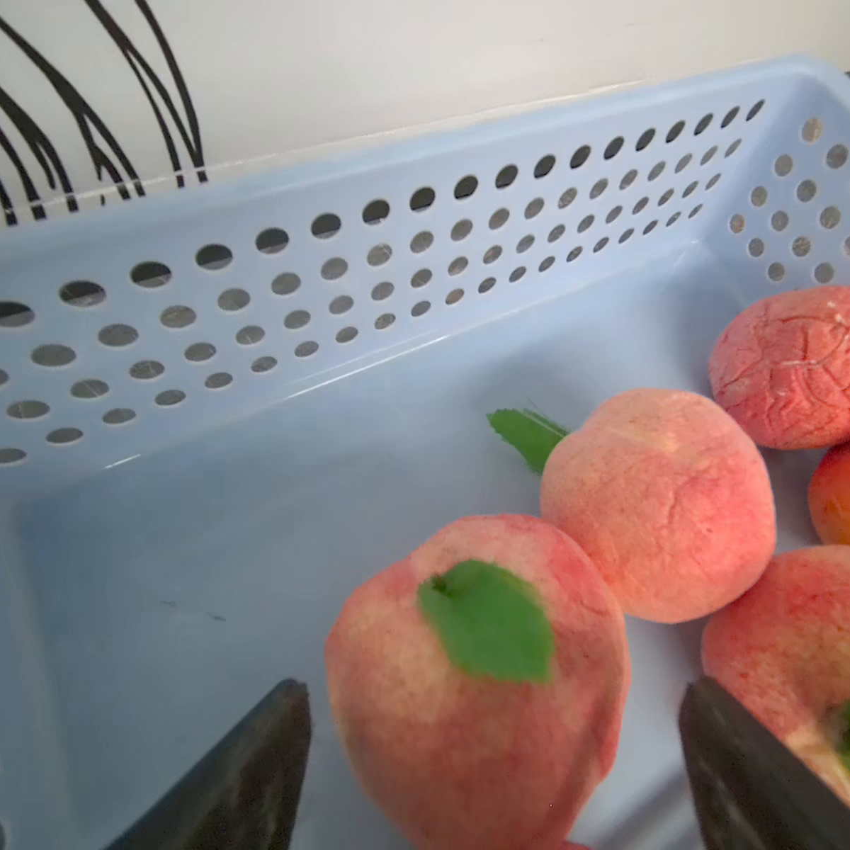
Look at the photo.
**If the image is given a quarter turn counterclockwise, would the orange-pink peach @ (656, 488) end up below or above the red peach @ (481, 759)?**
above

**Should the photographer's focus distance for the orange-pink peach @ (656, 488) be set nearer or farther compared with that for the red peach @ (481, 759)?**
farther

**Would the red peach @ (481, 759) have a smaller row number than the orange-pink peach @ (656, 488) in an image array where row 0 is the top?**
no

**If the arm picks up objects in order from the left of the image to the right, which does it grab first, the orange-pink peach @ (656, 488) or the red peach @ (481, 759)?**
the red peach

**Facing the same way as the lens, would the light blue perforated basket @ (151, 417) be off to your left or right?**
left

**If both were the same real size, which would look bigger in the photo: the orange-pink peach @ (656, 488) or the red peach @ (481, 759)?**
the red peach

